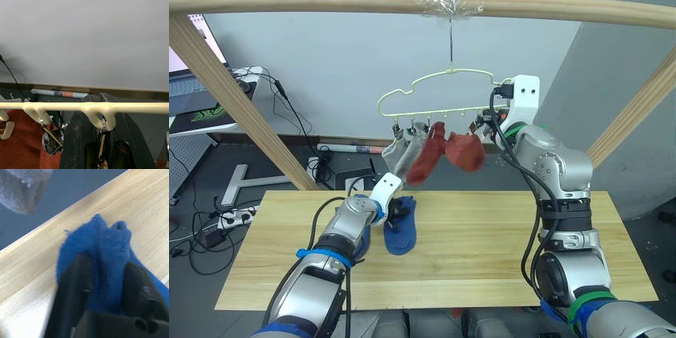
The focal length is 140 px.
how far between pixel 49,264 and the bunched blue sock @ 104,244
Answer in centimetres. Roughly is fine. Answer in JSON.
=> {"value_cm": 7}
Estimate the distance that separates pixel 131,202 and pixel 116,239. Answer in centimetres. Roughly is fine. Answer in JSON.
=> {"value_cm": 9}
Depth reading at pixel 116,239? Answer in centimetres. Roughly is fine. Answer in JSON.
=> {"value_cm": 9}
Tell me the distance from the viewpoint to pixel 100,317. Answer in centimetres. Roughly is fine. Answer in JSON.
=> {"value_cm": 5}
